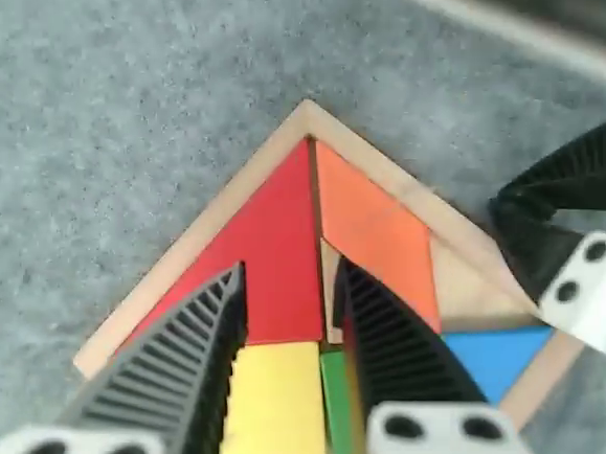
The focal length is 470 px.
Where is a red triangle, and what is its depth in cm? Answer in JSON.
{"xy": [270, 234], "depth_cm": 16.2}
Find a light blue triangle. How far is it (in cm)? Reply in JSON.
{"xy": [495, 357], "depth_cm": 14.9}
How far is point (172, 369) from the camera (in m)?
0.089
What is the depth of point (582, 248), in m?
0.101
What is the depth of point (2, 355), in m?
0.172
